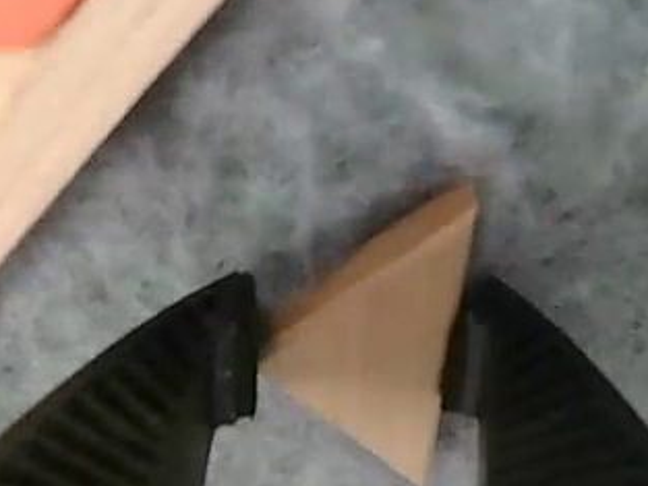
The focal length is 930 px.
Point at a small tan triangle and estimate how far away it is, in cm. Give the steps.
Location: (386, 271)
Edge pixels: (285, 304), (448, 334)
Size in pixels = √((448 - 285)² + (334 - 304)²) = 166 px
Real size ≈ 2.1 cm
Distance = focal length · real size / size in pixels = 930 · 2.1 / 166 = 11.8 cm
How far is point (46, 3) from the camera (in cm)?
9.4
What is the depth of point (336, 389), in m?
0.117
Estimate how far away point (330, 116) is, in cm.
10.8
